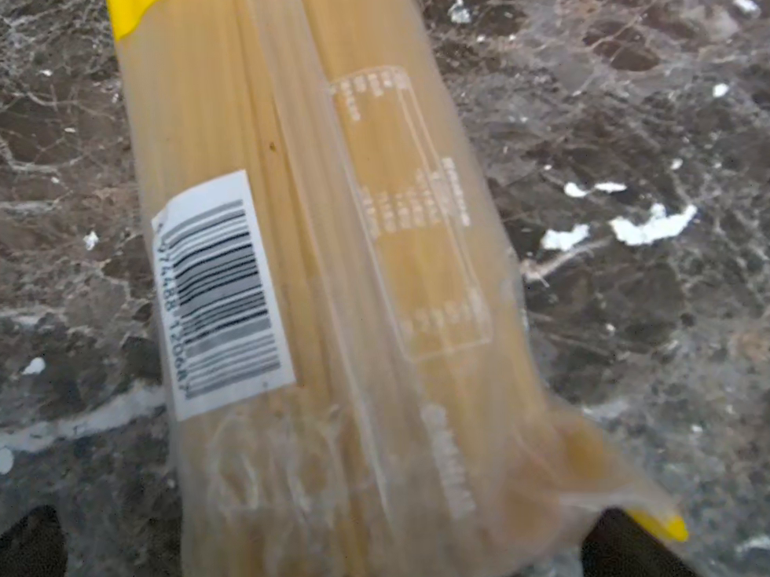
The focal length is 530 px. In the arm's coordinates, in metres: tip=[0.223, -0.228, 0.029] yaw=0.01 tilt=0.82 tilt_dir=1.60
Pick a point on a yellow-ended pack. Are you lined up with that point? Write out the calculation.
Yellow-ended pack: at (387, 467)
Spot straight below the gripper: (313, 537)
Gap right in the picture ~ 0.013 m
Gap up in the picture ~ 0.011 m
Picture right, in the arm's axes = (cos(yaw), sin(yaw)) = (cos(0.01), sin(0.01)) = (1.000, 0.010)
Picture up, in the arm's axes = (-sin(yaw), cos(yaw)) = (-0.010, 1.000)
Move = gap right * picture right + gap up * picture up = 0.013 * (1.000, 0.010) + 0.011 * (-0.010, 1.000) = (0.013, 0.011) m
Goal = tip + move = (0.223, -0.228) + (0.013, 0.011) = (0.236, -0.217) m
Distance to move = sqrt(0.013**2 + 0.011**2) = 0.017 m
Lined up (within 0.02 m)? 0.017 < 0.02, so yes
